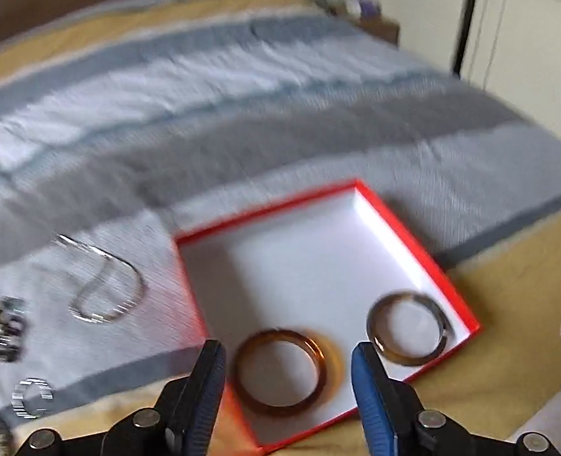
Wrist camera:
> What is the Euclidean distance between pixel x=376, y=69 and the red box at x=420, y=263, in inches? Tell me briefly.
Best guess: 23.0 inches.
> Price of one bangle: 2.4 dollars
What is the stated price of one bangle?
2.4 dollars
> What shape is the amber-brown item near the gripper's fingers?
A round ring
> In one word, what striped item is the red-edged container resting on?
Bedspread
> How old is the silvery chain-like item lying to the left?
Can't tell from the photo
